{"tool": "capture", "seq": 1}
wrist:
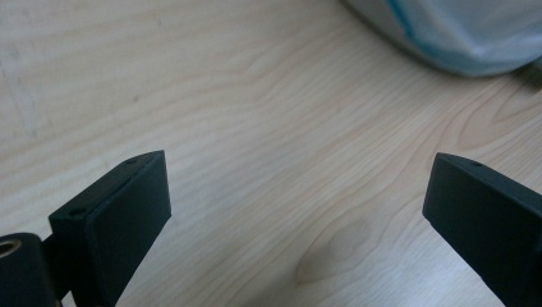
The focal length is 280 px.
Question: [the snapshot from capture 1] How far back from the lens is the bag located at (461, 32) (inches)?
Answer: approximately 6.3 in

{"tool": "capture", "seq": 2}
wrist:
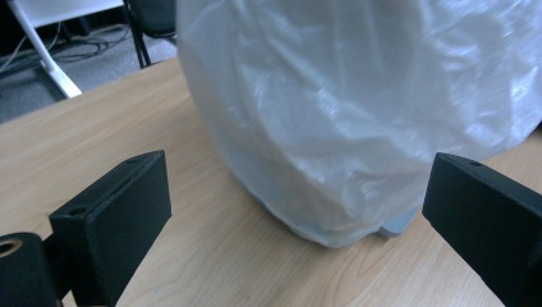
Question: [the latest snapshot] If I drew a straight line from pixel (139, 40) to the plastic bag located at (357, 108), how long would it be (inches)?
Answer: approximately 46.2 in

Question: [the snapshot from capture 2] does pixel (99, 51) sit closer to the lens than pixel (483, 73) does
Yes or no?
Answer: no

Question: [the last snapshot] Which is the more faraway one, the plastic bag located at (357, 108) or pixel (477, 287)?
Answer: pixel (477, 287)

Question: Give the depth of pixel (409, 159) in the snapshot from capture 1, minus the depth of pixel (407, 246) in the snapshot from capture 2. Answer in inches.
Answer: -4.6 in

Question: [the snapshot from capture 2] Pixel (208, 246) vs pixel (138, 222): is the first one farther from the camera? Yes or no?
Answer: yes

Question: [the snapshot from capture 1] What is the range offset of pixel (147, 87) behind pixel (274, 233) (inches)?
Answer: approximately 1.5 in

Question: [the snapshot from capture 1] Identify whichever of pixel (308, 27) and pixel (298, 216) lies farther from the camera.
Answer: pixel (308, 27)

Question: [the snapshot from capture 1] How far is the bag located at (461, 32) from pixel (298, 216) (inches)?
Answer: approximately 5.6 in

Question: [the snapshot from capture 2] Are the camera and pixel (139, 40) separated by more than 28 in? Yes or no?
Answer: yes

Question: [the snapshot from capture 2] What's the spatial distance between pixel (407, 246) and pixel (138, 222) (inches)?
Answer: approximately 10.9 in

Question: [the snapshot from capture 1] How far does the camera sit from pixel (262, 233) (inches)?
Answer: approximately 5.3 in

